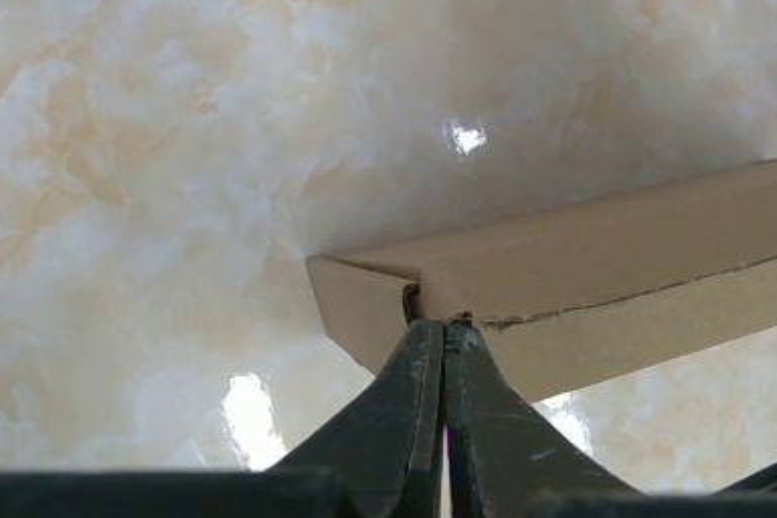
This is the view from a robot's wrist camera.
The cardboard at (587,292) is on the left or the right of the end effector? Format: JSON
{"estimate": "right"}
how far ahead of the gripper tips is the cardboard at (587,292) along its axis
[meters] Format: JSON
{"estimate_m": 0.008}
